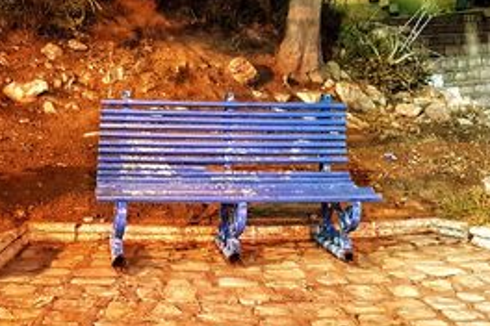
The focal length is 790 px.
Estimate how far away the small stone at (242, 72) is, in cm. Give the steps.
Opposite edges: (230, 60), (254, 80)
Actual size ≈ 34.1 cm
Apparent size = √((254 − 230)² + (80 − 60)²) = 31 px
Depth = focal length × actual size / apparent size = 790 × 34.1 / 31 = 869.0 cm
